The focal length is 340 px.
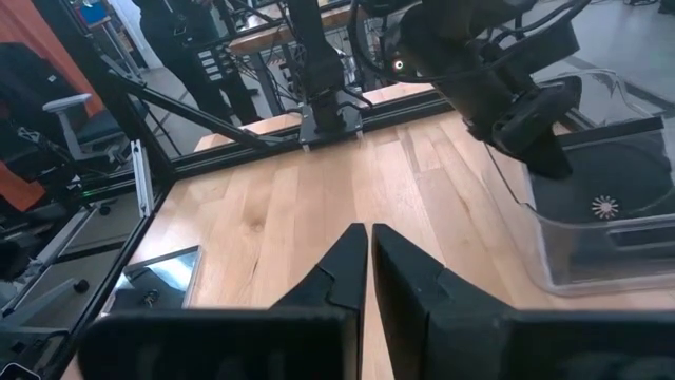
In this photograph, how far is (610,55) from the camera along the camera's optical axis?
2.41 m

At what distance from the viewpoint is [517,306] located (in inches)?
12.66

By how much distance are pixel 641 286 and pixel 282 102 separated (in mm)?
1971

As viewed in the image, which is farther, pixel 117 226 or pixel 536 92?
pixel 117 226

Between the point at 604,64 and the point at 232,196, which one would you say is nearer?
the point at 232,196

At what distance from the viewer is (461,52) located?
30.9cm

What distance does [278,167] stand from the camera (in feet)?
2.12

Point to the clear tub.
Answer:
(591, 264)

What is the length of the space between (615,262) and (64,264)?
8.561 feet

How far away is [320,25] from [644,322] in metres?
0.59

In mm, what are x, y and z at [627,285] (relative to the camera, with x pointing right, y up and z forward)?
(268, -90, 310)

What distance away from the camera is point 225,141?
79.4 centimetres

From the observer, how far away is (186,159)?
73.7cm

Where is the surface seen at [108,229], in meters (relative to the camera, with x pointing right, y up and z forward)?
(-1.534, -0.281, 2.267)

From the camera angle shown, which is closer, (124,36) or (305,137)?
(305,137)

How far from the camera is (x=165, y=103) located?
618 millimetres

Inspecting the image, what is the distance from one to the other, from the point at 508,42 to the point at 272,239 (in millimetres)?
372

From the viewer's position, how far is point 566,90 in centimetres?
28.2
